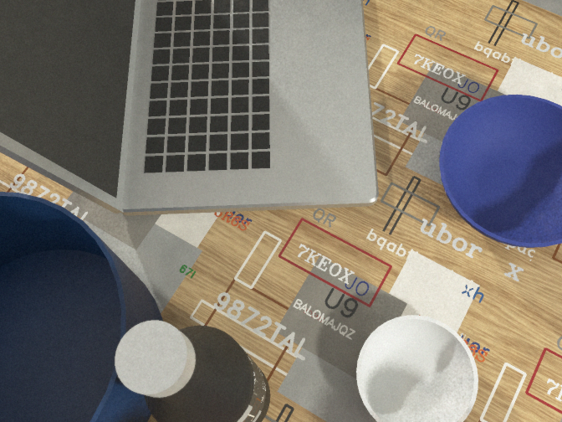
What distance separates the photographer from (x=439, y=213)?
50.2cm

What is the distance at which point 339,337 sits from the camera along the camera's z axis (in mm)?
470

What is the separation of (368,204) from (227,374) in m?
0.240

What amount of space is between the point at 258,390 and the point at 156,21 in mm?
381

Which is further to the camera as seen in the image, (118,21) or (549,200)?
(118,21)

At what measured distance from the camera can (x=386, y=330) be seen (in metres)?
0.451

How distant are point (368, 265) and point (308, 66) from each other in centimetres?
19.7

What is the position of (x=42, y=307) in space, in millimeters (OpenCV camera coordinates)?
(-197, 80, 491)

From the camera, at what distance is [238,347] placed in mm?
333

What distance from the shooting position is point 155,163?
52.3 cm

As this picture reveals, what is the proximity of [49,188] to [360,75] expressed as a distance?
0.301 m

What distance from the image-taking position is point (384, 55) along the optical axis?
1.853ft

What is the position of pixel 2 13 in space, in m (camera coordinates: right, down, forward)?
(-0.193, -0.137, 0.416)

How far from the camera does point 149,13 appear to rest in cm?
58.6

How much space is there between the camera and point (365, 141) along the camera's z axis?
1.702 feet

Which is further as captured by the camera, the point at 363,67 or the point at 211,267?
the point at 363,67
